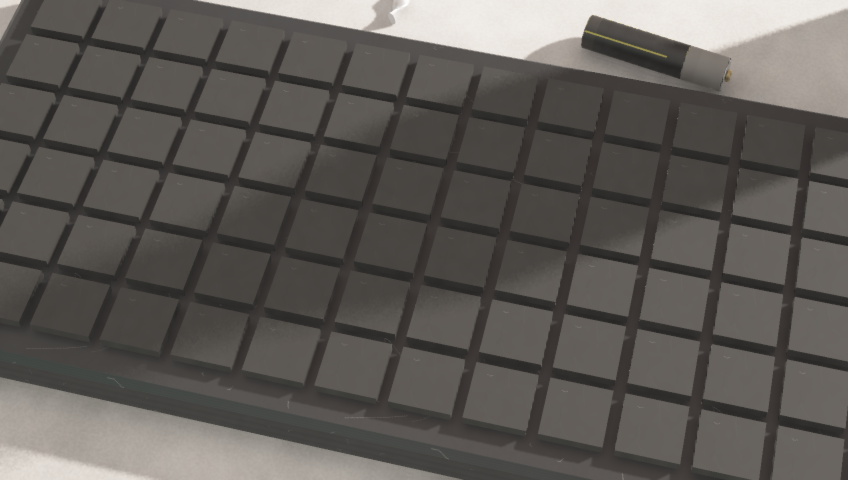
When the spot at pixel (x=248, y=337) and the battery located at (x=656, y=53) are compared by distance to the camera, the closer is the spot at pixel (x=248, y=337).
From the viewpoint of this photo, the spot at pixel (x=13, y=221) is 404 millimetres away.
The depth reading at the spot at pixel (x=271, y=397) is 377 millimetres.
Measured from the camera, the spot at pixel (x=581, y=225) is 405 millimetres away.
